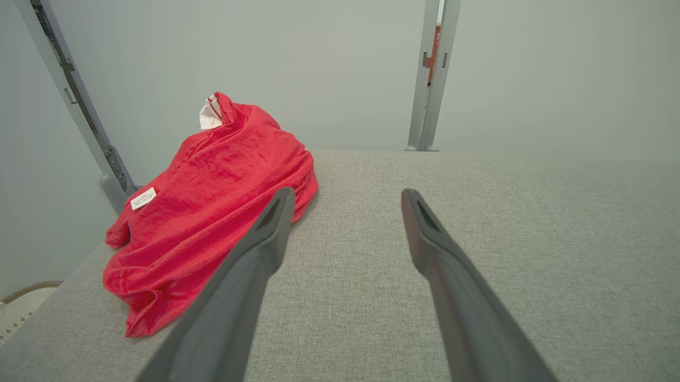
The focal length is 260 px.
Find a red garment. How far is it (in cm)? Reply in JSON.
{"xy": [241, 159], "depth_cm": 30.1}
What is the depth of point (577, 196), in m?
0.335
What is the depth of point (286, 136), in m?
0.336
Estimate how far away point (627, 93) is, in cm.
65.9
